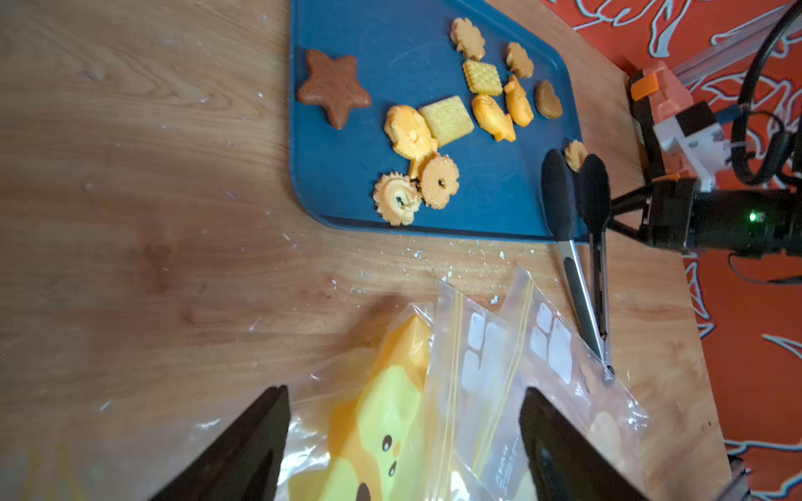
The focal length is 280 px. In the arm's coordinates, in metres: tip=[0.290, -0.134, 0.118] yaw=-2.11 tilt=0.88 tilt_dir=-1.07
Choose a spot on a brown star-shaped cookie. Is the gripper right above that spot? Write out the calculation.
Brown star-shaped cookie: pixel (332, 89)
Where the gripper would land: (328, 367)
Offset right in the image ≈ -0.012 m
Offset up in the image ≈ 0.171 m
Image right, in the arm's axes = (cos(yaw), sin(yaw)) = (cos(-2.11), sin(-2.11)) = (-0.513, -0.858)
Image up, in the arm's axes = (-sin(yaw), cos(yaw)) = (0.858, -0.513)
Move = offset right · image right + offset up · image up = -0.012 · (-0.513, -0.858) + 0.171 · (0.858, -0.513) = (0.153, -0.077) m
Goal = tip + move = (0.290, -0.134) + (0.153, -0.077) = (0.443, -0.211) m
Distance to move = √(0.153² + (-0.077)²) = 0.171 m
Lined up (within 0.02 m)? 0.171 ≥ 0.02, so no
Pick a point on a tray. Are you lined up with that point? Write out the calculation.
Tray: pixel (397, 39)
Where the gripper would land: (328, 367)
Offset right in the image ≈ 0.045 m
Offset up in the image ≈ 0.259 m
Image right, in the arm's axes = (cos(yaw), sin(yaw)) = (cos(-2.11), sin(-2.11)) = (-0.513, -0.858)
Image up, in the arm's axes = (-sin(yaw), cos(yaw)) = (0.858, -0.513)
Move = offset right · image right + offset up · image up = 0.045 · (-0.513, -0.858) + 0.259 · (0.858, -0.513) = (0.199, -0.171) m
Goal = tip + move = (0.290, -0.134) + (0.199, -0.171) = (0.489, -0.305) m
Distance to move = √(0.199² + (-0.171)²) = 0.262 m
Lined up (within 0.02 m)? 0.262 ≥ 0.02, so no
